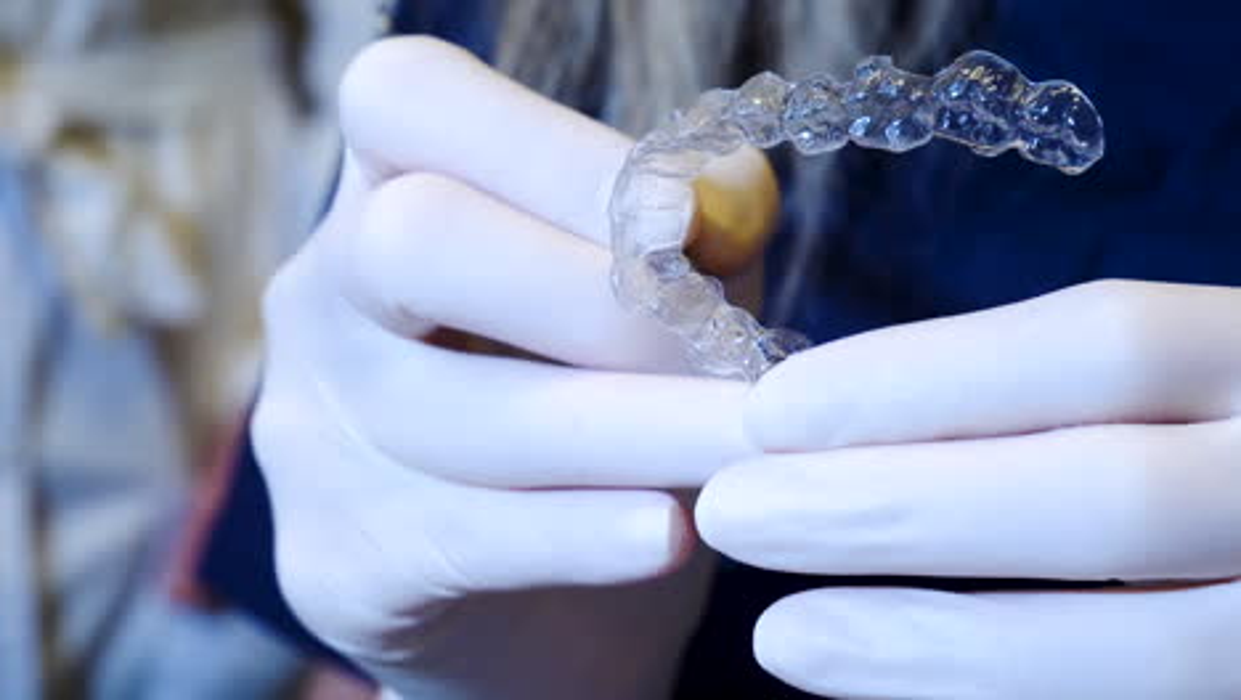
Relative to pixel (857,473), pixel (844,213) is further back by 6 cm.
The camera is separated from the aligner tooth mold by 23 cm.
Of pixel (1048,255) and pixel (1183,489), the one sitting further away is pixel (1048,255).
